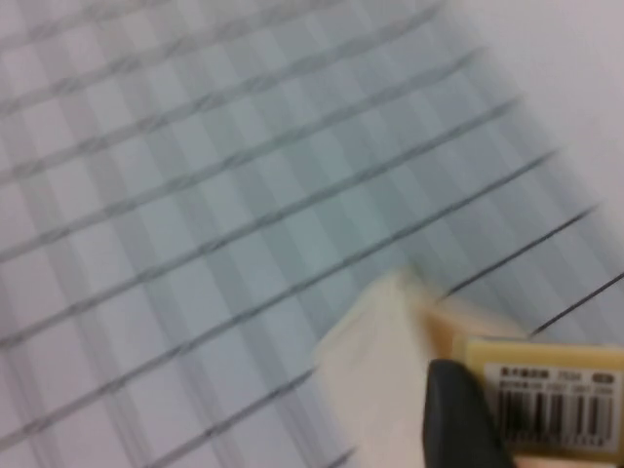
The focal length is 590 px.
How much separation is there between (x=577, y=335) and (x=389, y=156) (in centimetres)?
19.0

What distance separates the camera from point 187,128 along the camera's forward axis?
451 mm

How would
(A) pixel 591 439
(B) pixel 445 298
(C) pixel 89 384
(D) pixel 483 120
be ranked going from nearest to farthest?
(A) pixel 591 439 → (C) pixel 89 384 → (B) pixel 445 298 → (D) pixel 483 120

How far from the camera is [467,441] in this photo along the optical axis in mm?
86

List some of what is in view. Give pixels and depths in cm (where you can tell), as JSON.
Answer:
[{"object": "eraser", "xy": [547, 396], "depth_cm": 11.3}, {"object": "case", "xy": [376, 375]}]

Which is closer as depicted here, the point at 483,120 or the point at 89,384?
the point at 89,384

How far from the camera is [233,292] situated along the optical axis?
16.20 inches

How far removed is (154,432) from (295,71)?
0.294 m

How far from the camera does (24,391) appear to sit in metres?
0.362

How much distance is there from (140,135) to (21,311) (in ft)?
0.493

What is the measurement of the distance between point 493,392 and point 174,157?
0.368 meters

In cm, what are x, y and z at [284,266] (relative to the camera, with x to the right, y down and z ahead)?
(-1.9, 1.4, 42.4)

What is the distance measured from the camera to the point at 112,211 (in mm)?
420

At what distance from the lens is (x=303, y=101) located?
47.4 cm

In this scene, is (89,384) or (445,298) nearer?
(89,384)

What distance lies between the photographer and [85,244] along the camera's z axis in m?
0.408

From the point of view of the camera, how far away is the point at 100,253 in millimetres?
408

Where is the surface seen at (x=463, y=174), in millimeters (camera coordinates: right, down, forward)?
(122, -58, 472)
